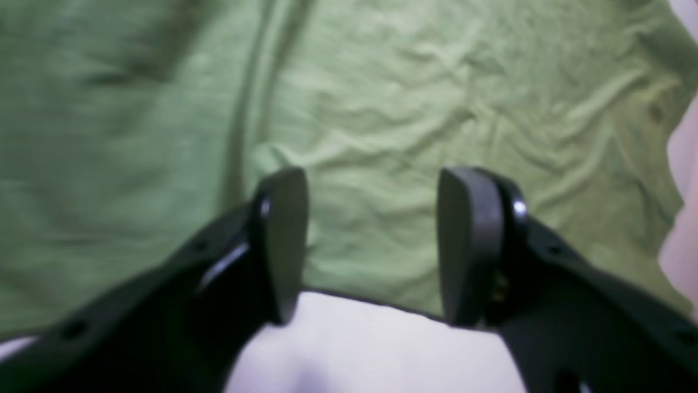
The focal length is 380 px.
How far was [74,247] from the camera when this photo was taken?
0.505 feet

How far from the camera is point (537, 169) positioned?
0.285 m

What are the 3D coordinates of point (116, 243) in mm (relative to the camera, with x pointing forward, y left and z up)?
(160, 94, -19)

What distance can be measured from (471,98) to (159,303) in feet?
0.790

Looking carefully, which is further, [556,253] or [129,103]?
[129,103]

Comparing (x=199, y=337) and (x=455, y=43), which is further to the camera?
(x=455, y=43)

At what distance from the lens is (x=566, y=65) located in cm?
31.4

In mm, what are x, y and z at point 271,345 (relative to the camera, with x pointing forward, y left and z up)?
(182, 37, -72)

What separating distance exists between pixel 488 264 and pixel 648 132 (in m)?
0.416

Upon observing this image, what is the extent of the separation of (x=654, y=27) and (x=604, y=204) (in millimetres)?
226

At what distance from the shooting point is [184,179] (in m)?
0.174

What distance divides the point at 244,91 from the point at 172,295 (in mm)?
141

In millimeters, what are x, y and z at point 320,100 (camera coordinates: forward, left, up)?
(208, 14, 52)

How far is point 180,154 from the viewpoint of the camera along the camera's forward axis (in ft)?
0.570

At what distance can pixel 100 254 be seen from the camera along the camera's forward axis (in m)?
0.157

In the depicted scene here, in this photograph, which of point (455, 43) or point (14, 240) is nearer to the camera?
point (14, 240)

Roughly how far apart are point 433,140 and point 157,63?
0.154m

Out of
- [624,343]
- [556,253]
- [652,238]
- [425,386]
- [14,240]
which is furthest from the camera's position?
[652,238]

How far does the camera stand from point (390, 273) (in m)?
0.215

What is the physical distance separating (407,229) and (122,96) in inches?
6.03

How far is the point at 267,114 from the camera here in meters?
0.195

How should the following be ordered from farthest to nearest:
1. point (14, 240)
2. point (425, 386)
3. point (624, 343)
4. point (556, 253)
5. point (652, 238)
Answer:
point (652, 238) → point (425, 386) → point (14, 240) → point (556, 253) → point (624, 343)

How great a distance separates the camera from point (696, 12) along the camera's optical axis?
0.499 metres
